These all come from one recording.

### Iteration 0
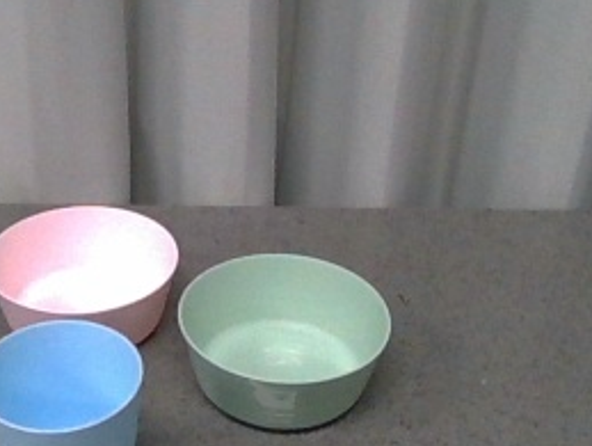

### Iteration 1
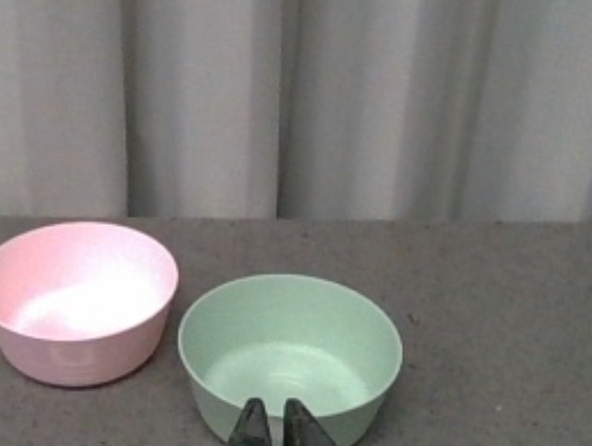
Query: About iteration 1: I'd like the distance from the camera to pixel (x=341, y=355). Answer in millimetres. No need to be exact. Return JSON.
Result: {"value_mm": 532}
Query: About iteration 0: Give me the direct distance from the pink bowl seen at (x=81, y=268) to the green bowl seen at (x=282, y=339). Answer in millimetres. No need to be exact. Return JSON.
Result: {"value_mm": 147}
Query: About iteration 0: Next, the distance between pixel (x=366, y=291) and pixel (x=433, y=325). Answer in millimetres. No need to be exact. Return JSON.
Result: {"value_mm": 75}
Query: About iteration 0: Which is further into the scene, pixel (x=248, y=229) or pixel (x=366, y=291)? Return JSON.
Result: {"value": "pixel (x=248, y=229)"}
